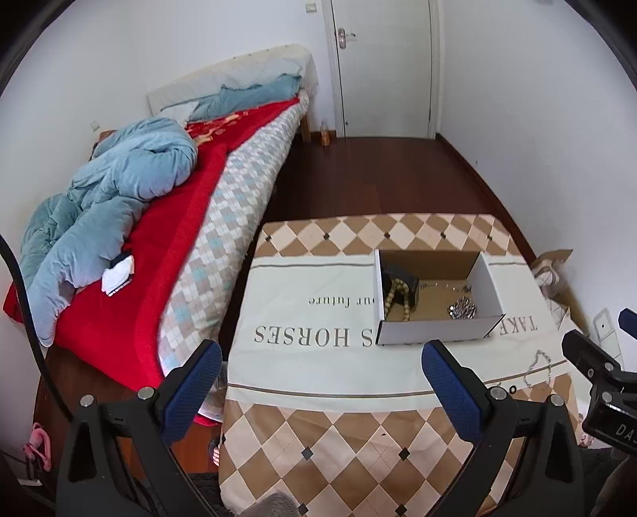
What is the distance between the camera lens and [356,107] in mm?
1768

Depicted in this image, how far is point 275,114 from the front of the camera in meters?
1.107

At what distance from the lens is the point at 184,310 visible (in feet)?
1.243

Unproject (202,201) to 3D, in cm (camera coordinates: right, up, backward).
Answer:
(-29.9, 17.3, -55.0)

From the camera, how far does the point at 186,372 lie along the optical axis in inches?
3.07

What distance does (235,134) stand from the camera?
943 millimetres

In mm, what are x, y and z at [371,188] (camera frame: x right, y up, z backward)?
(304, 488, -1385)

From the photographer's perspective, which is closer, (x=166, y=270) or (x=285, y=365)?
(x=285, y=365)

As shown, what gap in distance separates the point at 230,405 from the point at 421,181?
1.566m

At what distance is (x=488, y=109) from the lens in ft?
3.212

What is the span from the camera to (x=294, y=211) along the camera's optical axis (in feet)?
4.268

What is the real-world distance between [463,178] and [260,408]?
1.787 m

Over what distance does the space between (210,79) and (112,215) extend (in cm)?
183.0

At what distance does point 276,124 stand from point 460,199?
3.704 feet

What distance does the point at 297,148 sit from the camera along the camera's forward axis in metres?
1.897

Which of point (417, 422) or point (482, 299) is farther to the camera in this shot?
point (482, 299)

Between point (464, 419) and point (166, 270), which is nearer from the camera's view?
point (464, 419)

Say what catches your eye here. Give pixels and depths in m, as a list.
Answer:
- white cardboard box [433,332]: 0.292 m
